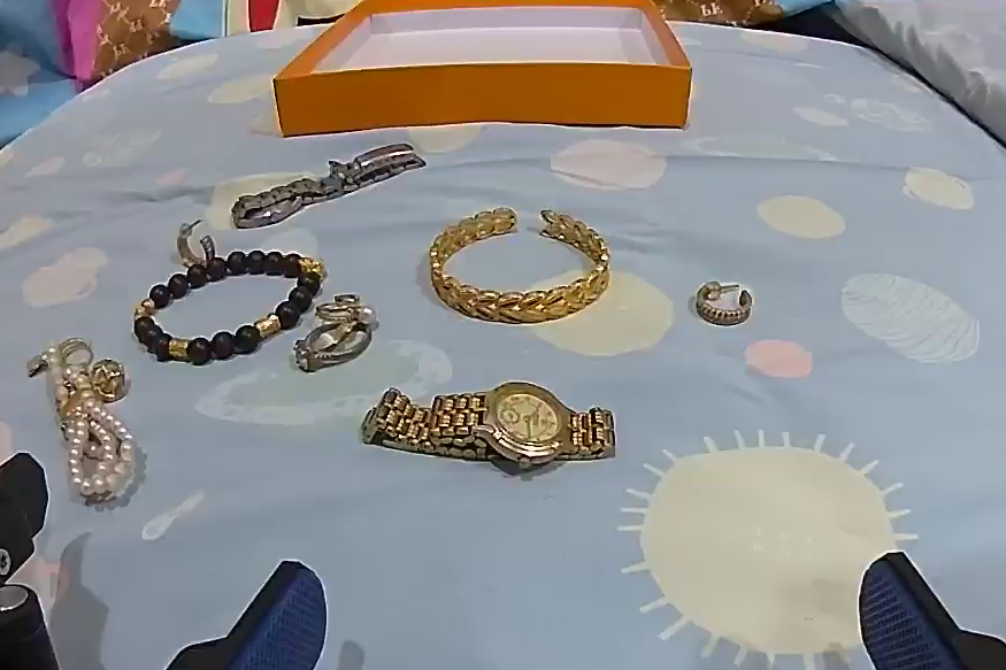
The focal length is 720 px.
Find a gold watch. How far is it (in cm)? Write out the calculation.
Location: (517, 421)
Opposite edges: (362, 424), (613, 424)
Apparent span = 613 - 362 = 251 px
Real span: about 6.4 cm
Distance from the camera = focal length * real span / apparent span = 720 * 6.4 / 251 = 18.4 cm
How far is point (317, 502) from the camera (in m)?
0.16
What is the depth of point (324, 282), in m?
0.23
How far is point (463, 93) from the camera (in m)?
0.32
